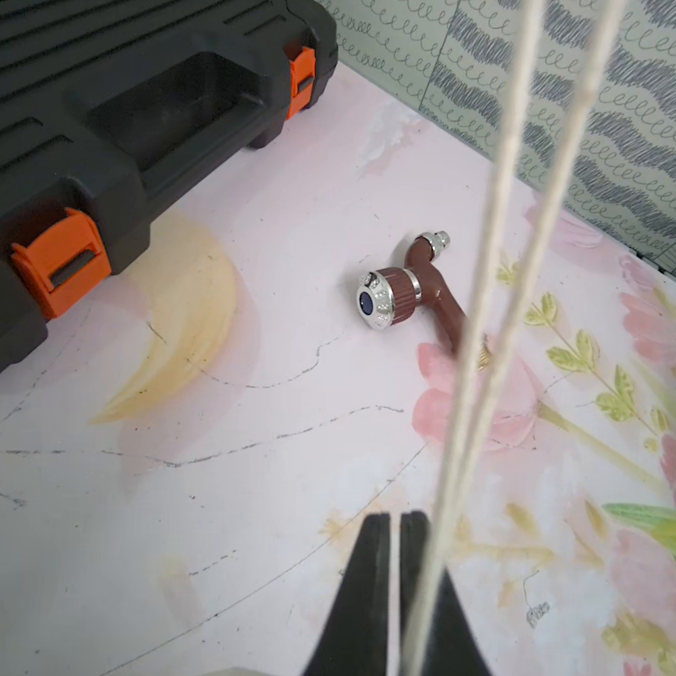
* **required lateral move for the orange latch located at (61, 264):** Left
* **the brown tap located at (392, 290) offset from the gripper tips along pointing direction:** 19.0 cm
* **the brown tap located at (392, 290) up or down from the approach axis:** Down
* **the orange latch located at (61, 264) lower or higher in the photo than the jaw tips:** Higher
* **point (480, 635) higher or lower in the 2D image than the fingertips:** Lower
